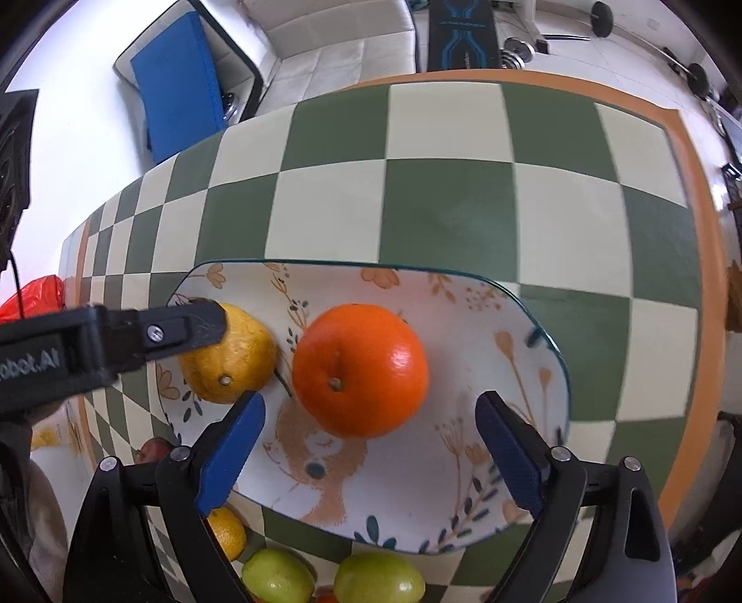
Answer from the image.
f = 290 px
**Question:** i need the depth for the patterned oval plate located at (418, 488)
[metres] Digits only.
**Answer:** 0.140

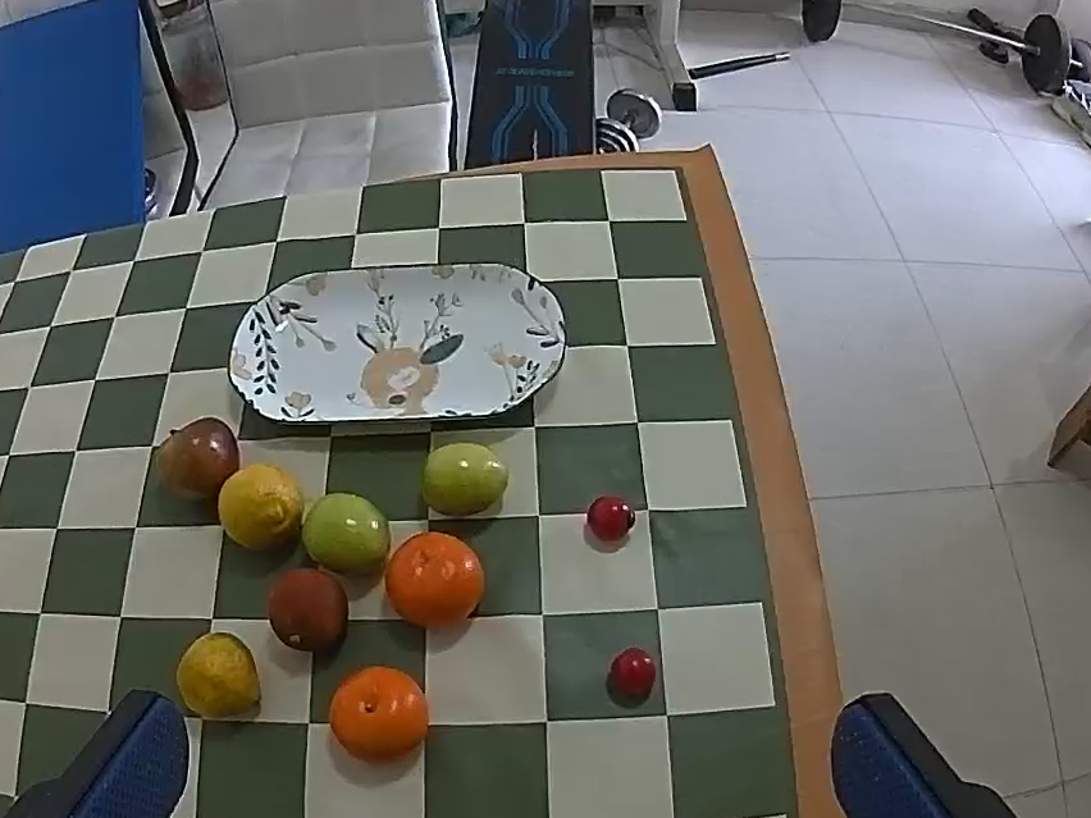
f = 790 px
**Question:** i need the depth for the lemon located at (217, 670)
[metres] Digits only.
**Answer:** 0.470

